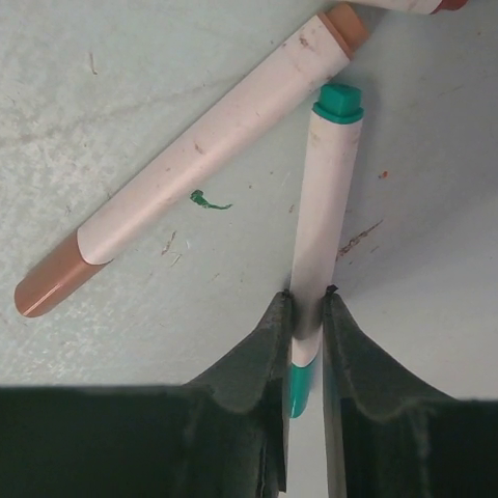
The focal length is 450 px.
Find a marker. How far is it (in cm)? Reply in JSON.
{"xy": [313, 54], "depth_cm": 10.1}
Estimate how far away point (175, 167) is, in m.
0.113
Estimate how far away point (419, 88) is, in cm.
11.6
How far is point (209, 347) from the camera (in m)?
0.161
